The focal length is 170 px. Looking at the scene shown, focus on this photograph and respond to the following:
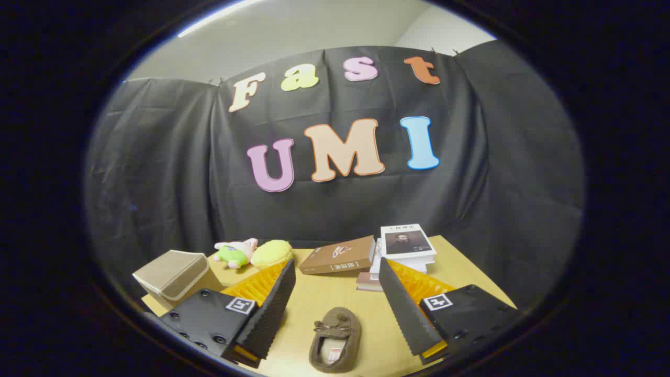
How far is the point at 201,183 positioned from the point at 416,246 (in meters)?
1.25

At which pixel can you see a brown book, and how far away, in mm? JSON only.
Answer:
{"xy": [339, 256], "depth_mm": 618}

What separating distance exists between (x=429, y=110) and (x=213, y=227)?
5.291 feet

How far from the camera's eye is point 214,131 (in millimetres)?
898

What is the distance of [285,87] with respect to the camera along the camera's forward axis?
85.7cm

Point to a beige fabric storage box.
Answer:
(176,275)

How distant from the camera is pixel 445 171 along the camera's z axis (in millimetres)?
834

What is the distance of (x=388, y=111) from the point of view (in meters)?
0.83

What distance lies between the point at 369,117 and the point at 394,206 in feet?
1.91

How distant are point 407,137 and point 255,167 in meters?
0.90

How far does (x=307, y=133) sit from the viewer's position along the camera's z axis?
886 mm

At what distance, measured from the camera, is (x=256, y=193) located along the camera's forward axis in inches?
37.31

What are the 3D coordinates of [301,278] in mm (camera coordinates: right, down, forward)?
(-153, 380, 601)

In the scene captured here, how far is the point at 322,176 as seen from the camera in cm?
90.7

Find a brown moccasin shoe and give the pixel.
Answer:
[335, 339]

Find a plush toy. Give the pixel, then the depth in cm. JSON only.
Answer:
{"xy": [235, 252], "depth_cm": 63.2}

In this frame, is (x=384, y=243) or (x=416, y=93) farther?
(x=416, y=93)

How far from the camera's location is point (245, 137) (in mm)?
922

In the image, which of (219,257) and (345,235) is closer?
(219,257)

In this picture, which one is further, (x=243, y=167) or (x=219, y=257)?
(x=243, y=167)

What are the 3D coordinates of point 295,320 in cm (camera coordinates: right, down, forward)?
(-12.5, 40.6, 34.9)

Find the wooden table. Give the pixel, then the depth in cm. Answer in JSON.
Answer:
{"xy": [335, 293], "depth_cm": 48.6}
